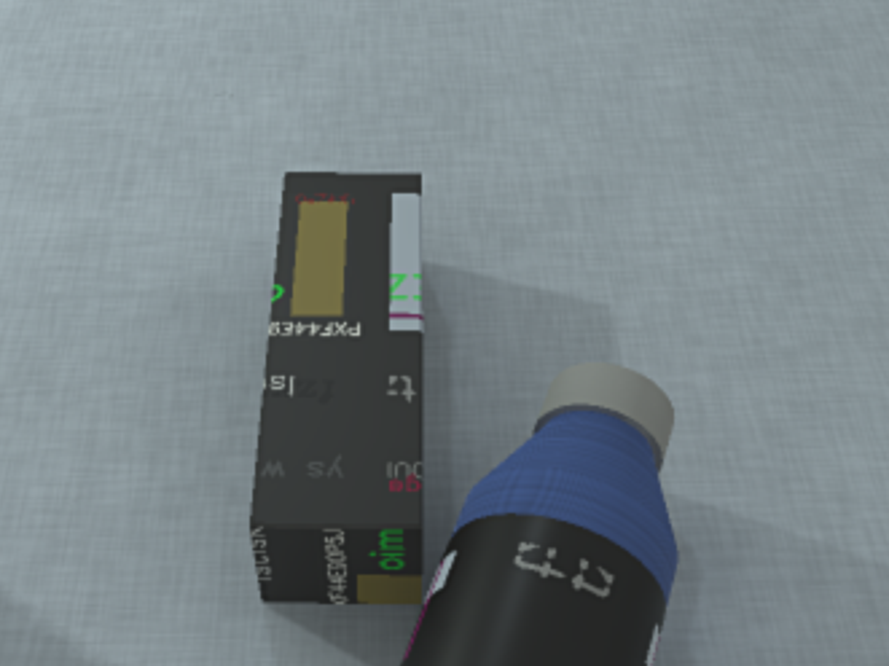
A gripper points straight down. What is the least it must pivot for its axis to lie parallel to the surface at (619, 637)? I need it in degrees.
47

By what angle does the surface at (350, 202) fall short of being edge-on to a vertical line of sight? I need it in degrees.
90

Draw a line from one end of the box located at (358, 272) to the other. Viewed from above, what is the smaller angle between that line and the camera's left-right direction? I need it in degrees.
89

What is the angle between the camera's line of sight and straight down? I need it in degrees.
43

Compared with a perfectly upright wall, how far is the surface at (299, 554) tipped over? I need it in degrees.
0

